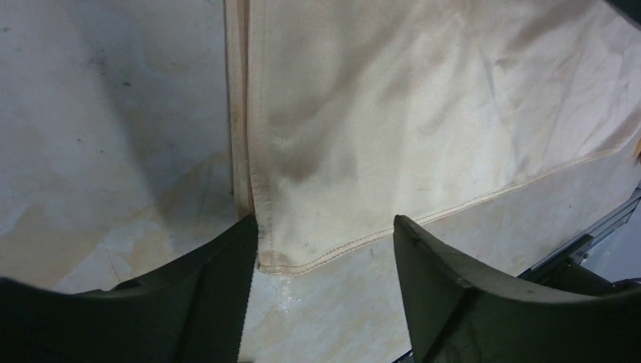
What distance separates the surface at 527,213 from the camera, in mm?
345 mm
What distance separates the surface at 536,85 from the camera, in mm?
238 mm
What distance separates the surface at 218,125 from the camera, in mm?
125 mm
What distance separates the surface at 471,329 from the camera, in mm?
68 mm
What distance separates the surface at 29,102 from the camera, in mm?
92 mm
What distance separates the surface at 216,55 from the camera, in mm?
114 mm
